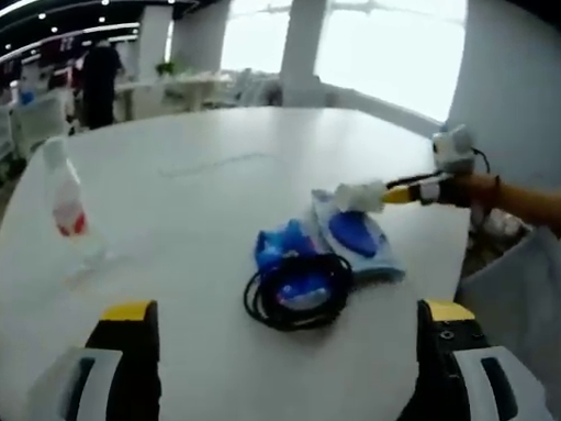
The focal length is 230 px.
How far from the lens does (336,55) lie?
231.5 centimetres

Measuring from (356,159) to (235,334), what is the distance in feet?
2.14

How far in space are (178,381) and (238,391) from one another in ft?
0.19

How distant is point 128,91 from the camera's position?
2.25m

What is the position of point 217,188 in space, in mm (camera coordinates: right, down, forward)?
(-124, -43, 449)

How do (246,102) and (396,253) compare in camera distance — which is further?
(246,102)

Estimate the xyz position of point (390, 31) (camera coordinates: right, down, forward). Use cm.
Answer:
(116.4, -190.5, 173.6)

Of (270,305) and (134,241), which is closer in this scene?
(270,305)

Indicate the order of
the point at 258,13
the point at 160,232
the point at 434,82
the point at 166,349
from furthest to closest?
the point at 258,13 > the point at 434,82 > the point at 160,232 > the point at 166,349

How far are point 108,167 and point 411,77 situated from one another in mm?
2554

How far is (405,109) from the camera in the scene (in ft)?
6.50

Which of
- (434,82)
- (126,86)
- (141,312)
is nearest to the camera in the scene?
(141,312)

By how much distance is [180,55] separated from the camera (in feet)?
15.03

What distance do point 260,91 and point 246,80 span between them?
13.93 inches

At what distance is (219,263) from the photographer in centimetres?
29.4

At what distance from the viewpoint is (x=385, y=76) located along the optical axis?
6.611 ft

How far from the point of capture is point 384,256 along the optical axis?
33.3 cm

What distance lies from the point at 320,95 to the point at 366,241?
5.518 ft

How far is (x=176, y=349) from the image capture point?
0.19 m

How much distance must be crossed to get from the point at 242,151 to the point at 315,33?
2.73m

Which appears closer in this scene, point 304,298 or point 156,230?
point 304,298

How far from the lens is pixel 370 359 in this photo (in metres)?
0.20

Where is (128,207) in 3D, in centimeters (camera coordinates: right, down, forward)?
(-27.0, -0.4, 35.4)
